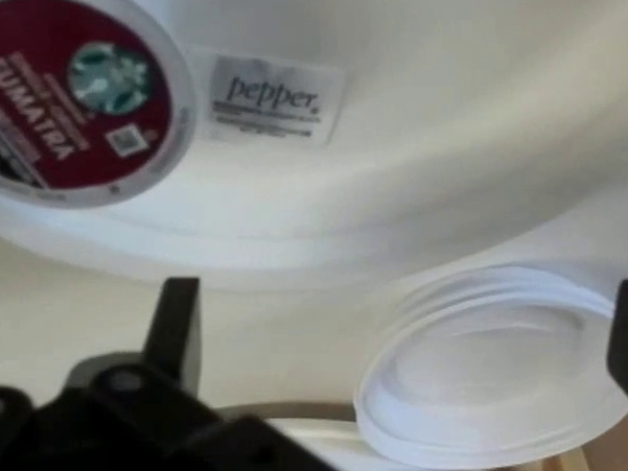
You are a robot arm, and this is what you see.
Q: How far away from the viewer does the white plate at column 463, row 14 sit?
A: It's 17.6 cm away.
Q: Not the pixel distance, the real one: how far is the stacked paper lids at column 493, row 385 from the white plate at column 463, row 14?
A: ~15.3 cm
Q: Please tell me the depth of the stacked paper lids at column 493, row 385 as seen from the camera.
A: 28.3 cm, roughly.
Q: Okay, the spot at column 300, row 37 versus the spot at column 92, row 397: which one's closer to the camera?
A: The spot at column 92, row 397, by the look of it.
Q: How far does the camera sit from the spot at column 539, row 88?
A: Estimated at 18.7 cm.
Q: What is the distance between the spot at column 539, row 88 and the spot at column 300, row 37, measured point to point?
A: 5.9 cm
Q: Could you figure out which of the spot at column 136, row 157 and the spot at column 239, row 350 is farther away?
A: That's the spot at column 239, row 350.
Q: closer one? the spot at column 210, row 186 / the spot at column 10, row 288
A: The closer one is the spot at column 210, row 186.
